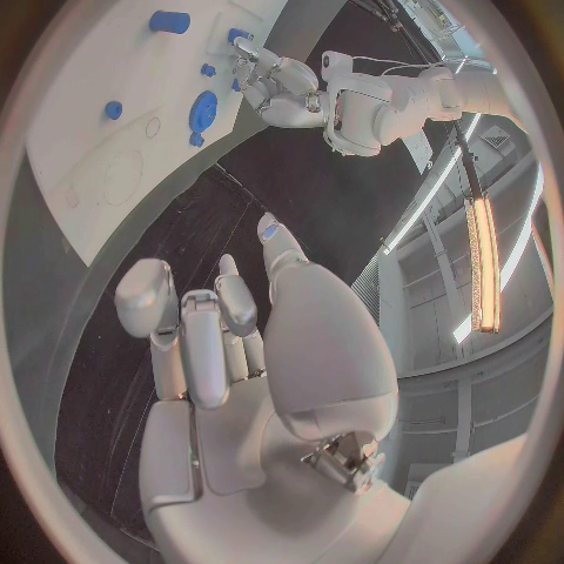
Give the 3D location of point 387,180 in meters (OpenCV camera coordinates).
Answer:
(0.731, -0.536, 0.816)

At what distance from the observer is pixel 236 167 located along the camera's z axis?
2.678ft

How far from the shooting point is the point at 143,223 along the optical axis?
219mm

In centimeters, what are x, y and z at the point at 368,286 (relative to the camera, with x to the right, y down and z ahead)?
(98.4, 4.0, 153.3)

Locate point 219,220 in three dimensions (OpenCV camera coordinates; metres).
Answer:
(-0.305, -0.260, 0.784)

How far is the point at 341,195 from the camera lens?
0.885 m

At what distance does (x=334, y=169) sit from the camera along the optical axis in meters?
0.817

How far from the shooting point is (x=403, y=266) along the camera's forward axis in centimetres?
230.7

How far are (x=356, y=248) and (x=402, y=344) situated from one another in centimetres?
155.9

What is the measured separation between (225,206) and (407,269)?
9.736ft

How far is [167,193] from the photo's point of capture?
9.65 inches

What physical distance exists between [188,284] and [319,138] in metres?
0.933

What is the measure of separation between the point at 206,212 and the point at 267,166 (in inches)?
15.78

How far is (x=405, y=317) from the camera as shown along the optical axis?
6.366 feet

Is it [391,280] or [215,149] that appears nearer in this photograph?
[215,149]

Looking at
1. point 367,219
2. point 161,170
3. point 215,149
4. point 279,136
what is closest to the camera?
point 161,170

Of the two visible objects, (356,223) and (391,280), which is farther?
(391,280)

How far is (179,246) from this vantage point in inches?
26.06

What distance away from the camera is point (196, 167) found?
296 mm

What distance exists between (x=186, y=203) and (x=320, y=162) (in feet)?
2.473

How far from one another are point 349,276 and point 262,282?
710 mm

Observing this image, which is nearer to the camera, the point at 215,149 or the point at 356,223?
the point at 215,149

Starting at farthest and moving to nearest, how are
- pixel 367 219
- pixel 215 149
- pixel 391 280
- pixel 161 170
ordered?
pixel 391 280 → pixel 367 219 → pixel 215 149 → pixel 161 170
